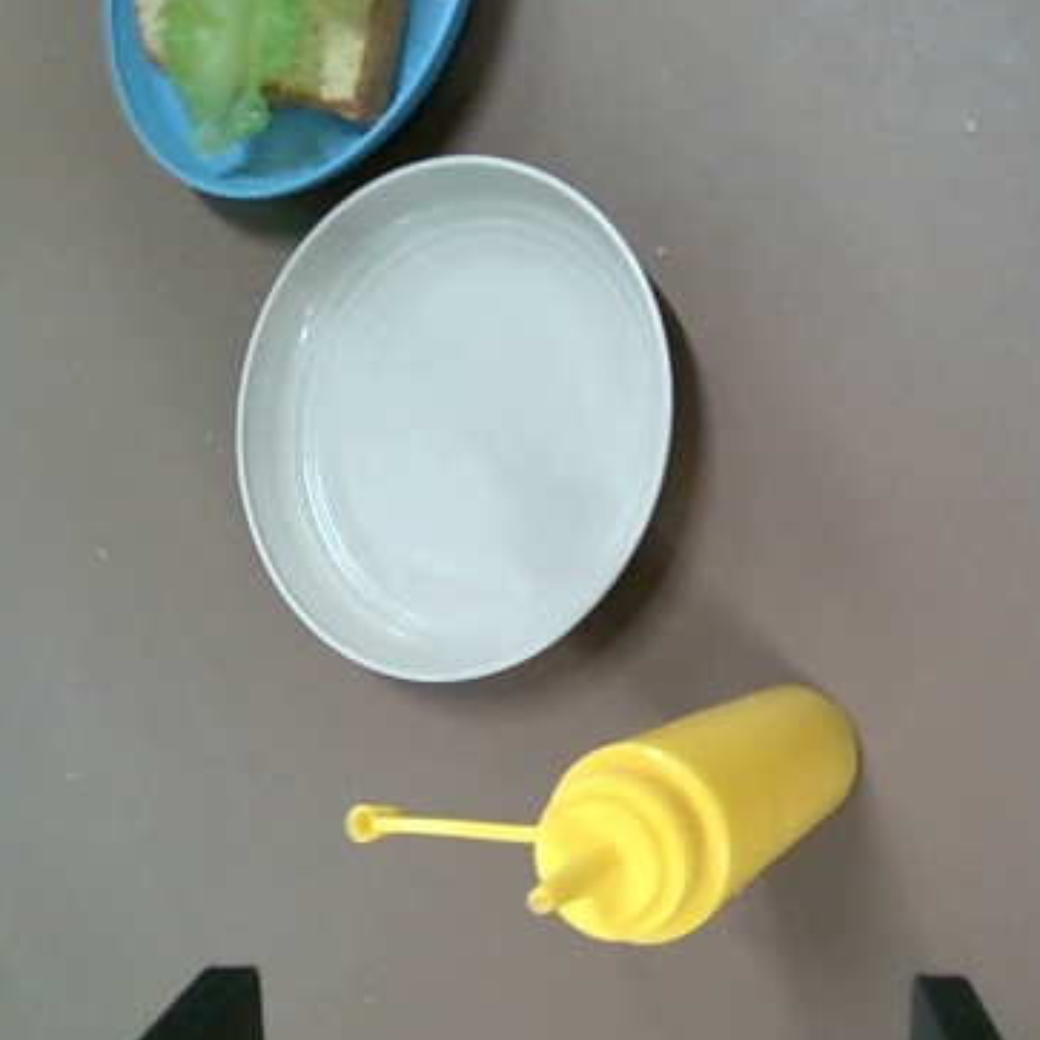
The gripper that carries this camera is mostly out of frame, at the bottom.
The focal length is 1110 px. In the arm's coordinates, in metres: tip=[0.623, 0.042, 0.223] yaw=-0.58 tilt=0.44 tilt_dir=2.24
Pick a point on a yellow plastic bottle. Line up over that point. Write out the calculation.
Yellow plastic bottle: pixel (657, 826)
Going straight down, the gripper lands at: (909, 783)
Error right in the picture: about -0.027 m
Error up in the picture: about 0.010 m (measured in the arm's xy plane; from this camera angle, the point appears below the landing spot)
Picture right, in the arm's axes = (cos(yaw), sin(yaw)) = (cos(-0.58), sin(-0.58)) = (0.836, -0.548)
Picture up, in the arm's axes = (-sin(yaw), cos(yaw)) = (0.548, 0.836)
Move = error right * picture right + error up * picture up = -0.027 * (0.836, -0.548) + 0.010 * (0.548, 0.836) = (-0.017, 0.023) m
New position = tip + move = (0.623, 0.042) + (-0.017, 0.023) = (0.606, 0.065) m
Distance to move = sqrt((-0.017)^2 + 0.023^2) = 0.029 m
Lined up before the move (within 0.02 m)? 0.029 >= 0.02, so no
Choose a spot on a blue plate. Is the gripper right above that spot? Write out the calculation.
Blue plate: pixel (307, 144)
Going straight down, the gripper lands at: (909, 783)
Error right in the picture: about -0.249 m
Error up in the picture: about 0.259 m
Picture right, in the arm's axes = (cos(yaw), sin(yaw)) = (cos(-0.58), sin(-0.58)) = (0.836, -0.548)
Picture up, in the arm's axes = (-sin(yaw), cos(yaw)) = (0.548, 0.836)
Move = error right * picture right + error up * picture up = -0.249 * (0.836, -0.548) + 0.259 * (0.548, 0.836) = (-0.066, 0.353) m
New position = tip + move = (0.623, 0.042) + (-0.066, 0.353) = (0.557, 0.395) m
Distance to move = sqrt((-0.066)^2 + 0.353^2) = 0.359 m
Lined up (within 0.02 m)? 0.359 >= 0.02, so no
